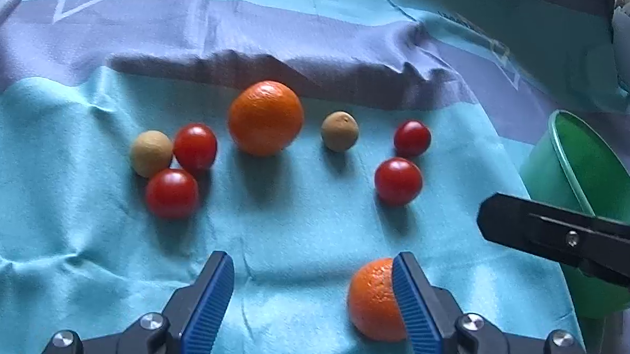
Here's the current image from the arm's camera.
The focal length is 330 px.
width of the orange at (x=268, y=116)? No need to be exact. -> 44 mm
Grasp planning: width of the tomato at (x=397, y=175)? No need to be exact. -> 31 mm
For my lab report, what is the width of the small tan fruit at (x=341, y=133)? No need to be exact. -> 25 mm
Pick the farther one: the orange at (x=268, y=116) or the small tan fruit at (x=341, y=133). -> the small tan fruit
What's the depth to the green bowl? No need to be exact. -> 286 mm
